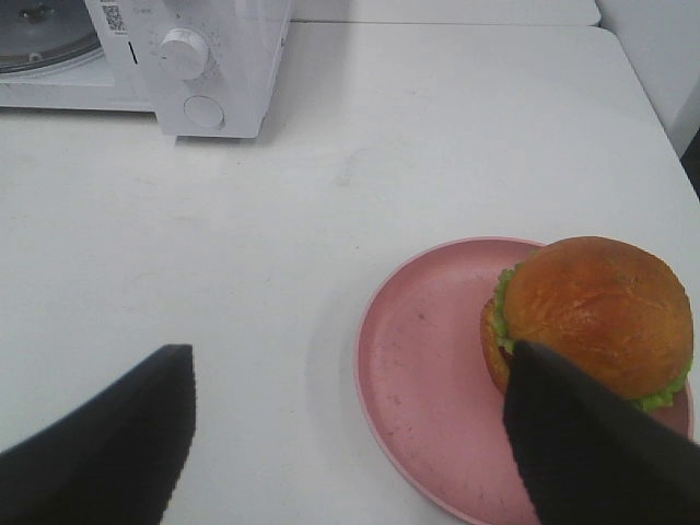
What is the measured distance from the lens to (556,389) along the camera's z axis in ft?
0.318

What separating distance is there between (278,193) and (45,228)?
20.1cm

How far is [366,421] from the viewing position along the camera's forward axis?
14.17 inches

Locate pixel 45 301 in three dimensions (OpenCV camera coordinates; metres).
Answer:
(-0.235, 0.046, 0.425)

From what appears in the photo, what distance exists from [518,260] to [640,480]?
0.350 meters

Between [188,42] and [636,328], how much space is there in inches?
14.66

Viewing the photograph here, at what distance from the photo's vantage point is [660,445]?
78mm

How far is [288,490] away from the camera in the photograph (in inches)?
13.14

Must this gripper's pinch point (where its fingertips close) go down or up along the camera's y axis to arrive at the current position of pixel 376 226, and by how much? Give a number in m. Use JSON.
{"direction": "up", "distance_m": 0.044}

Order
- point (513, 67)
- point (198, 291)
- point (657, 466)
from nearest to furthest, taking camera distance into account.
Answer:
point (657, 466)
point (198, 291)
point (513, 67)

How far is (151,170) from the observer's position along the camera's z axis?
1.715 ft

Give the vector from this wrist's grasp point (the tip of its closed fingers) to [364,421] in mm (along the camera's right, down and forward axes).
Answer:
(10, 87, 240)

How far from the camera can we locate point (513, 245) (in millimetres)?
409

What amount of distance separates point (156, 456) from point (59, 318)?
0.366 meters

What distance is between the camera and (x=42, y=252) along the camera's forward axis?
458mm

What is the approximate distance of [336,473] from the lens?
340mm

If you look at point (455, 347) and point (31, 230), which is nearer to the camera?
point (455, 347)

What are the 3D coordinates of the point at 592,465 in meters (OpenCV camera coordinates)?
(0.038, 0.035, 0.085)

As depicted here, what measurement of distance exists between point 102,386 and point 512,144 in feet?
1.369

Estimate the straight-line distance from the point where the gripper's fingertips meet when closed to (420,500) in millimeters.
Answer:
245

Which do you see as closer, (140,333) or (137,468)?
(137,468)

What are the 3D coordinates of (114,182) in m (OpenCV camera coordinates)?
(-0.219, -0.055, 0.512)

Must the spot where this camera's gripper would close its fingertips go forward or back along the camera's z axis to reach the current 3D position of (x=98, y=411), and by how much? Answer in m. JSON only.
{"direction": "back", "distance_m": 0.033}

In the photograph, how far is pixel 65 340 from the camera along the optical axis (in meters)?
0.403

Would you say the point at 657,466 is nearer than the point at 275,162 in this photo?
Yes

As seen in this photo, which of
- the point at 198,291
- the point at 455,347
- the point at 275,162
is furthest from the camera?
the point at 275,162

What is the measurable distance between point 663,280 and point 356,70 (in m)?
0.435
